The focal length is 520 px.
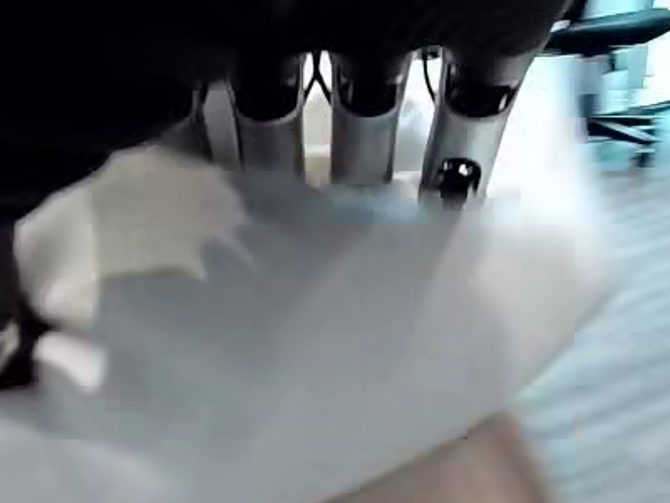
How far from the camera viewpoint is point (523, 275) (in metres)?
0.124

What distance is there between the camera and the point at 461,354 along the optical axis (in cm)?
11.9

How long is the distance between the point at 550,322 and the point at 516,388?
0.71 inches

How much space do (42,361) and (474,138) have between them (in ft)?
0.304

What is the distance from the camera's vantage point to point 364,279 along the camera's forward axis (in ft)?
0.362

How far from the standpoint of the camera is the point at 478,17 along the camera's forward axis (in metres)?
0.074

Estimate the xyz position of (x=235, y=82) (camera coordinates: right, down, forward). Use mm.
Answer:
(-21, -34, 117)

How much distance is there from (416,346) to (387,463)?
0.030m

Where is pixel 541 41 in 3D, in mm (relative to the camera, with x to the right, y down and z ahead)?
(32, -31, 85)

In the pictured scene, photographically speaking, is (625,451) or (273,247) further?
(625,451)

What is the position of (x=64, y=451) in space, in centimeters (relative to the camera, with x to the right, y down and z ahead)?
(-4.8, 3.6, 9.1)

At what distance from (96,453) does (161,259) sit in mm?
39

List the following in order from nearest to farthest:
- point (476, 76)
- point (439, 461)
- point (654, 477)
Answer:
1. point (476, 76)
2. point (439, 461)
3. point (654, 477)

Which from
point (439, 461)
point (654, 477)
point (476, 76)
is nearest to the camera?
point (476, 76)

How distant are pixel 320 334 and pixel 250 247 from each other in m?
0.024

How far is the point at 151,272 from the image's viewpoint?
10.4 cm

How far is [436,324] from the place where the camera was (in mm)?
116

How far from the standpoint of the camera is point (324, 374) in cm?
10.9

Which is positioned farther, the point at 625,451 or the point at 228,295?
the point at 625,451

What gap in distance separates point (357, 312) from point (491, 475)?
0.191 ft

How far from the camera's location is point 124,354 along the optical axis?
96 millimetres

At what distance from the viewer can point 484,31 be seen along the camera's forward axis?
0.253 ft

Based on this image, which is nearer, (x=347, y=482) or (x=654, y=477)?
(x=347, y=482)
